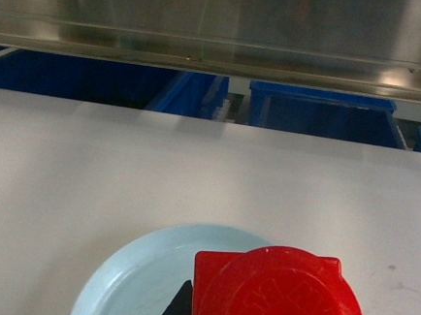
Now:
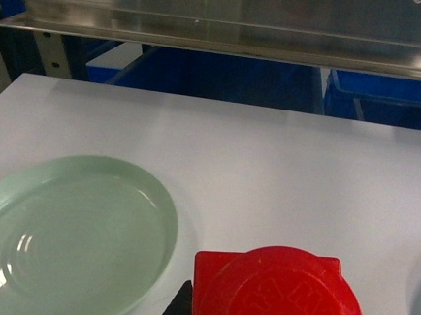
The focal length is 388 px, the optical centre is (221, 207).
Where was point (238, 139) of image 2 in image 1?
[11, 132]
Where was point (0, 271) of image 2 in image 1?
out of view
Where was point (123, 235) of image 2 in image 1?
out of view
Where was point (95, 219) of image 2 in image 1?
out of view
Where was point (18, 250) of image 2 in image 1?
out of view
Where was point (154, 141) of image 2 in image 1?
out of view
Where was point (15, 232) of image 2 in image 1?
out of view
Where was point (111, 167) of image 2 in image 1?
out of view
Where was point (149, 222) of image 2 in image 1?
out of view
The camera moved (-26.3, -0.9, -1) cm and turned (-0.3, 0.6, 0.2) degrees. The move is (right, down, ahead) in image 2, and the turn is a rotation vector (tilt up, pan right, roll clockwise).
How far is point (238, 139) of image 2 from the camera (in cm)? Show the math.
In image 1: (11, 132)
Lens distortion: small
Without the rotation = (11, 132) rotated by (0.3, -0.6, -0.2) degrees = (5, 130)
Parallax in x = 5 - 238 = -233 px
Pixels from centre = 5 - 221 = -216 px
Depth = (focal length × move right - pixels from centre × move ahead) / parallax = (388 × (-26.3) - (-216) × (-1)) / (-233) = (-10204.4 - 216) / (-233) = -10420.4 / (-233) = 44.7 cm
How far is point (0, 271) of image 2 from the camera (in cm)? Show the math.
In image 1: out of view, so can't triangulate
Depth ≈ 30.3 cm
